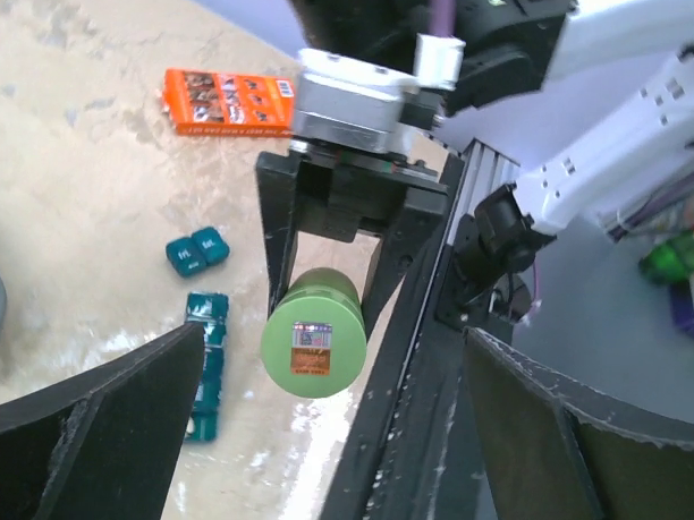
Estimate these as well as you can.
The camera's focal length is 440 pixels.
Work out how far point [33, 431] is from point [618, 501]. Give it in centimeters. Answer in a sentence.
The segment joining point [33, 431] and point [618, 501] has a length of 9 cm.
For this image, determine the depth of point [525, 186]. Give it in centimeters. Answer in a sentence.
In this image, the depth of point [525, 186] is roughly 48 cm.
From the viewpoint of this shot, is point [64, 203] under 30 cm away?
no
